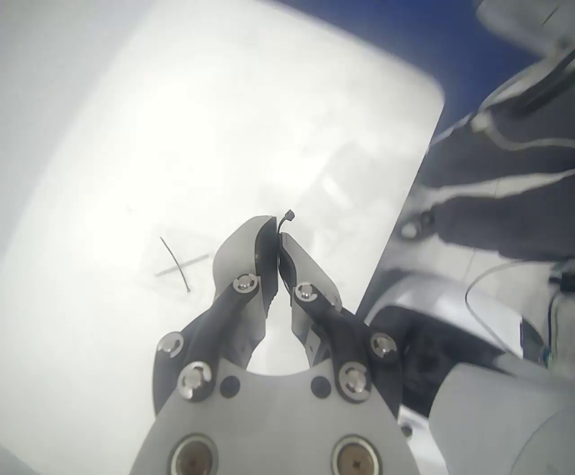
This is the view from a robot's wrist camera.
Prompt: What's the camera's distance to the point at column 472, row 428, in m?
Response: ~0.282 m.

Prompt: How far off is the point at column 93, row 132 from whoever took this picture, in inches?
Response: ~14.2 in.

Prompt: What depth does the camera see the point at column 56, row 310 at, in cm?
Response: ~33.5 cm.

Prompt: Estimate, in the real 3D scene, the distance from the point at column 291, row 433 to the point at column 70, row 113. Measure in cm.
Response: ~56.6 cm.

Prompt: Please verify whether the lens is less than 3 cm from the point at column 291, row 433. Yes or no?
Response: No.

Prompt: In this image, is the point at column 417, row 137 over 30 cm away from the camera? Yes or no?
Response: Yes.

